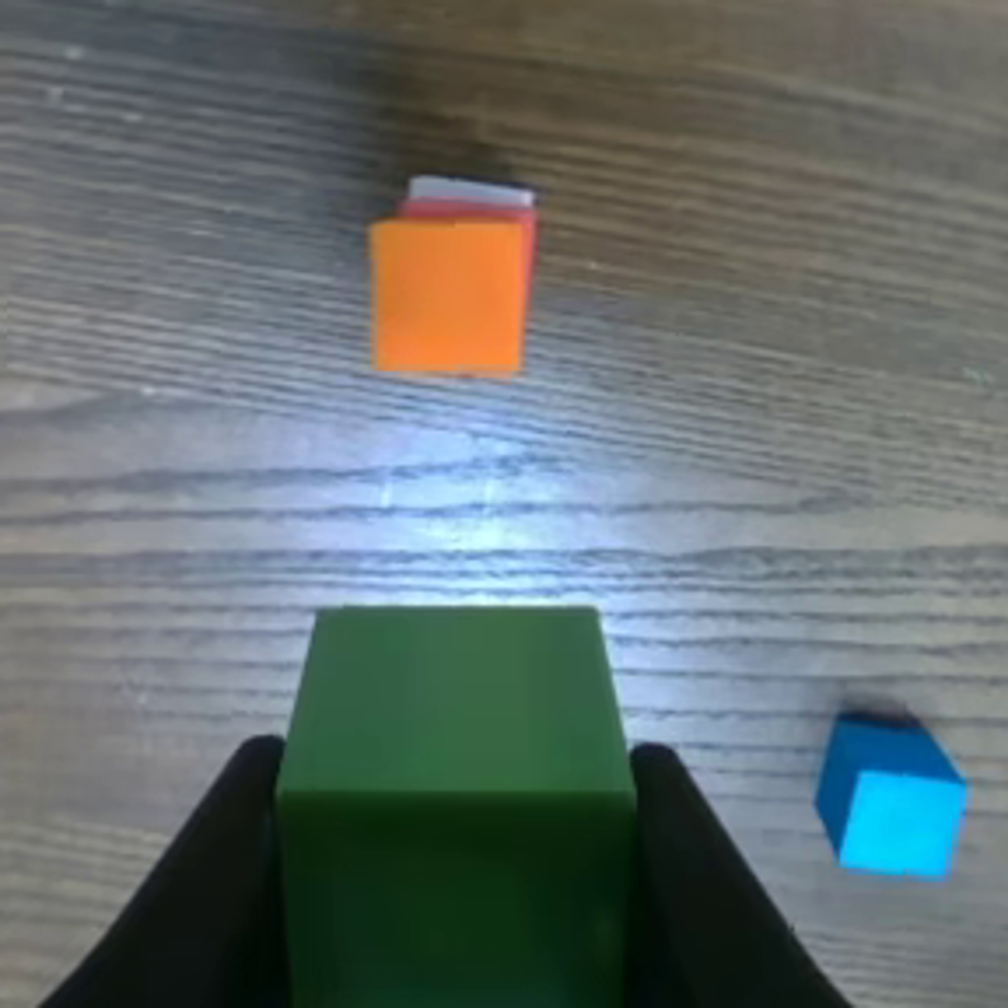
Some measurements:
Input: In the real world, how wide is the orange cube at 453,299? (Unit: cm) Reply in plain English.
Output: Width-wise, the orange cube at 453,299 comes in at 3.0 centimetres.
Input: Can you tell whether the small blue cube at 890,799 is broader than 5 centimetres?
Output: Nope
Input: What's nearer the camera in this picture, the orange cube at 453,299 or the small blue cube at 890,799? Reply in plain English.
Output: For the orange cube at 453,299 versus the small blue cube at 890,799, closer to the camera is the orange cube.
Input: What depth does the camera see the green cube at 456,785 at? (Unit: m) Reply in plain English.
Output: The distance from the camera to the green cube at 456,785 is 0.087 metres.
